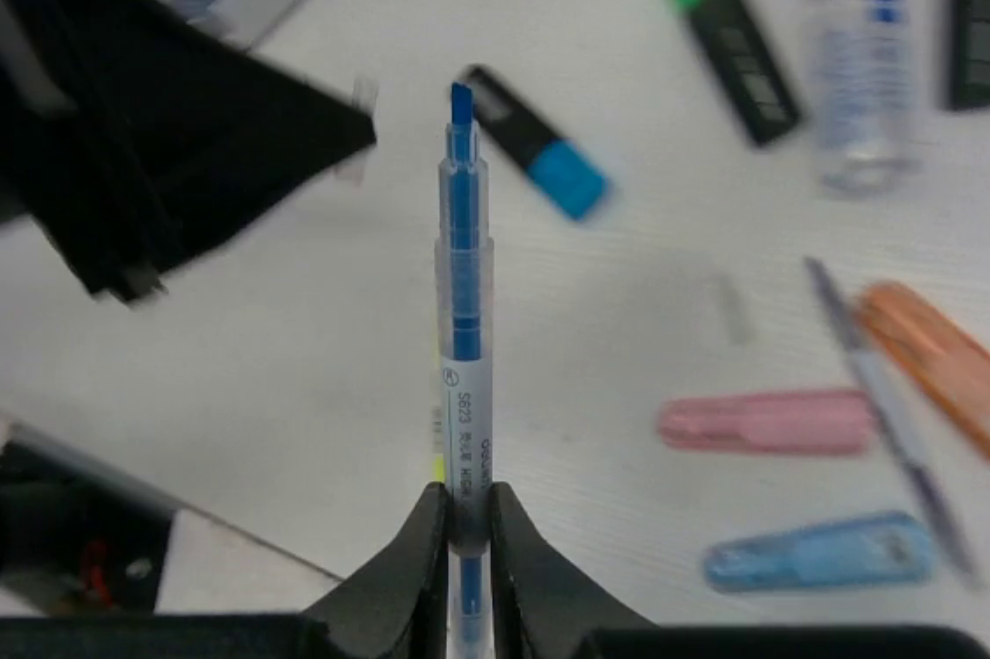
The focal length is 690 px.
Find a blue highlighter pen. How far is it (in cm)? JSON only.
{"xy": [544, 153], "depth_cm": 33.7}
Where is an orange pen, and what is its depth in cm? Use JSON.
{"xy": [959, 373], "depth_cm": 25.8}
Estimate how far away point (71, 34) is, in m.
0.148
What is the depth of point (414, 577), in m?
0.093
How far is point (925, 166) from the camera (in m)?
0.278
